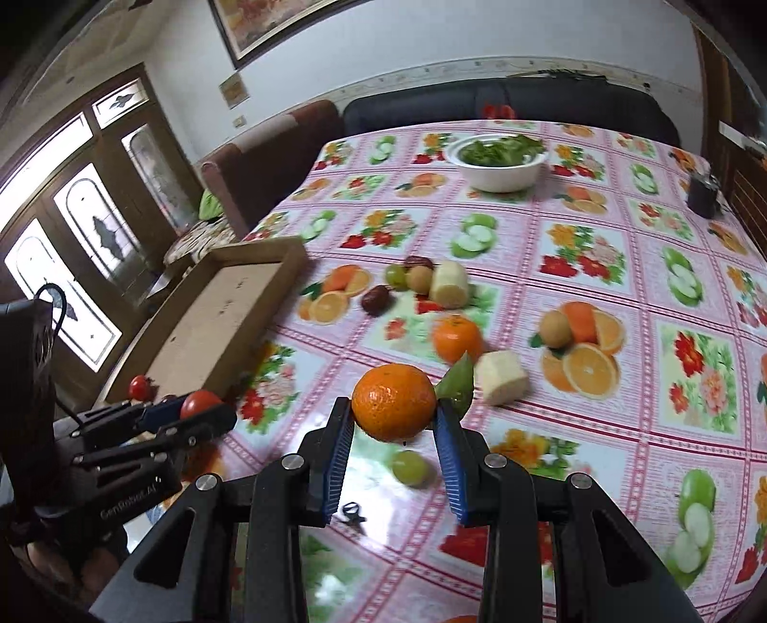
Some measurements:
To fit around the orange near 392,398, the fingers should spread 0.034 meters.
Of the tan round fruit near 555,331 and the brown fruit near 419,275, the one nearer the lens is the tan round fruit.
